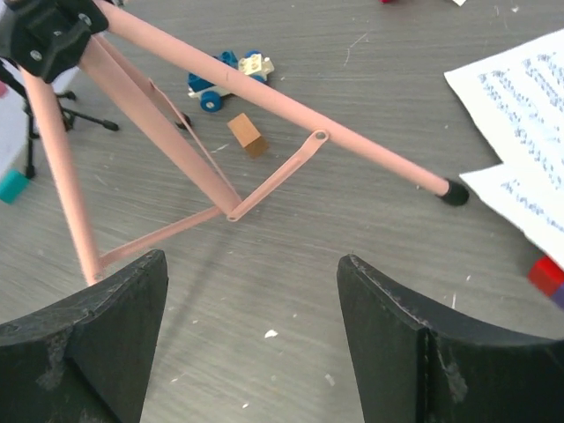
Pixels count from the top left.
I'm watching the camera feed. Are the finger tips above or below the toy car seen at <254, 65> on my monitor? The finger tips appear below the toy car seen at <254, 65> in the image.
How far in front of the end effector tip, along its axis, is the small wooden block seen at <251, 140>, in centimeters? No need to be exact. About 26 cm.
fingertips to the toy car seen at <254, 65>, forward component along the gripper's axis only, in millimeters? 372 mm in the pointing direction.
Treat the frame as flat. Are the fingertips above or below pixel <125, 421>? The fingertips appear above pixel <125, 421> in the frame.
